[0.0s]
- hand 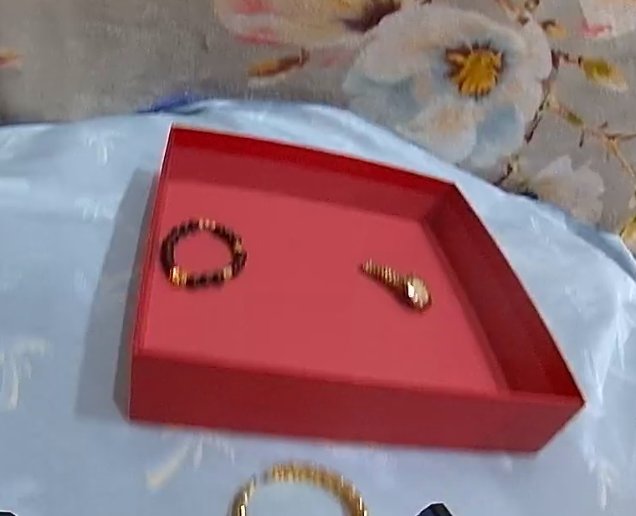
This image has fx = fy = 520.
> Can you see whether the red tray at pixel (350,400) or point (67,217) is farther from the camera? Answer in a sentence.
Of the red tray at pixel (350,400) and point (67,217), the camera is farther from point (67,217).
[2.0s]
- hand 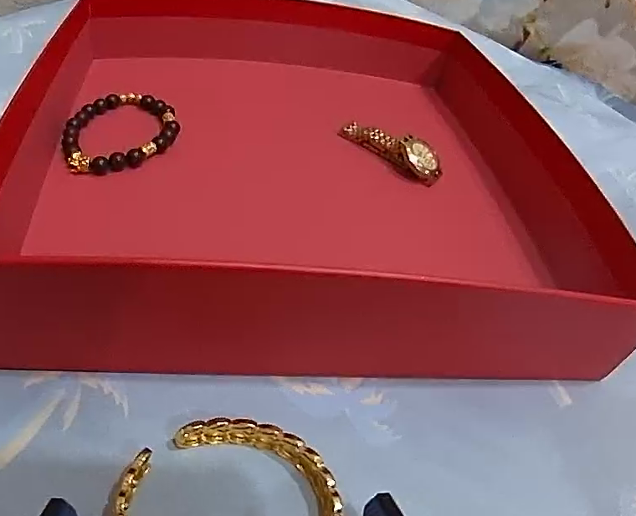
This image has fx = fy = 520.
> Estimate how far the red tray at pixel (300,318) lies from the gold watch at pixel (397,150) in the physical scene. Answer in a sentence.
Measured in 3D, the distance from the gold watch at pixel (397,150) to the red tray at pixel (300,318) is 0.150 meters.
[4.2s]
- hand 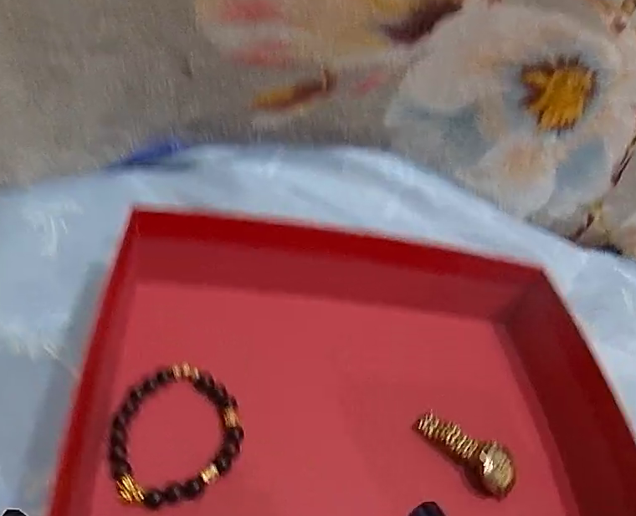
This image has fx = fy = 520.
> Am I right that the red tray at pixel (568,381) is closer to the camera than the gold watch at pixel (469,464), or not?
nope
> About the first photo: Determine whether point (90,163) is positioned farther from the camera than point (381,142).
nope
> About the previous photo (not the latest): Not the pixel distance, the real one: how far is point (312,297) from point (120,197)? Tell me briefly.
Straight-line distance, point (312,297) to point (120,197): 0.111 meters.
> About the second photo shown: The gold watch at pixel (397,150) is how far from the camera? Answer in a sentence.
The depth of the gold watch at pixel (397,150) is 0.259 meters.
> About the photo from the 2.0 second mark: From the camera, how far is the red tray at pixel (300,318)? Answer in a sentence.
Looking through the camera, the red tray at pixel (300,318) is about 0.135 meters away.
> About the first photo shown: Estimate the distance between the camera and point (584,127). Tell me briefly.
The camera sees point (584,127) at a depth of 0.548 meters.
